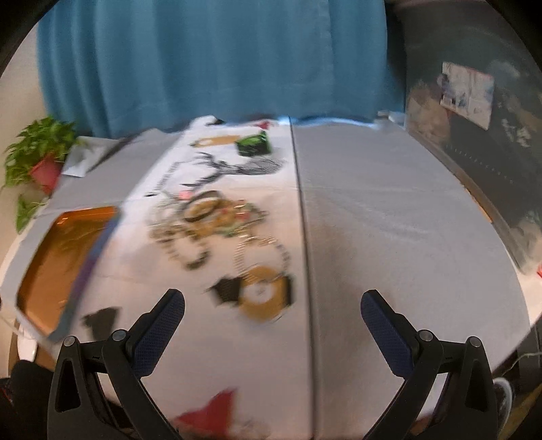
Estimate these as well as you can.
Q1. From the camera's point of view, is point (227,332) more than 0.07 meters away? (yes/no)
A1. yes

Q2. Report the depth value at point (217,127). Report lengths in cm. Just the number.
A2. 53.8

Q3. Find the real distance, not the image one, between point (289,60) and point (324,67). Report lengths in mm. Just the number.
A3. 83

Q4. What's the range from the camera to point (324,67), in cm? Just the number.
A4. 37.7

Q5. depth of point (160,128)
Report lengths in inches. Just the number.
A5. 21.6

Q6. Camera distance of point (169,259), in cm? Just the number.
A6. 21.7

